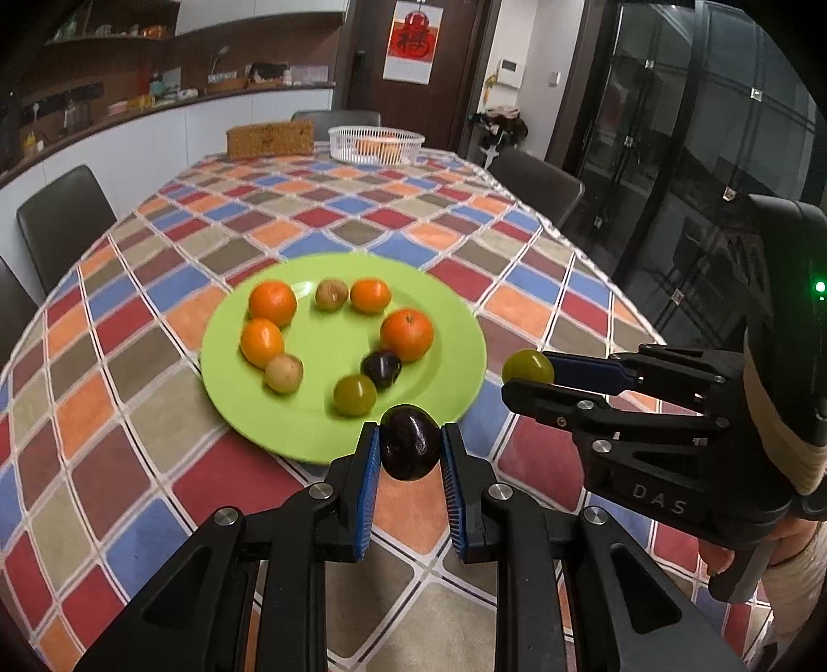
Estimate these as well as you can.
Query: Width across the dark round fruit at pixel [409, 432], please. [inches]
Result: 0.9 inches
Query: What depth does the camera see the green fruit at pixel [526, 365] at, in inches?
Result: 6.4 inches
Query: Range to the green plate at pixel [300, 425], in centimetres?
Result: 17.8 centimetres
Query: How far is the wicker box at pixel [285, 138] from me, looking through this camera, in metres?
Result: 0.676 metres
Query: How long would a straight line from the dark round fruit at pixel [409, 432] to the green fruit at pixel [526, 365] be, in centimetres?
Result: 8.4 centimetres
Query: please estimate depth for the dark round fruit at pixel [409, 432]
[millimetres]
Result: 109 millimetres
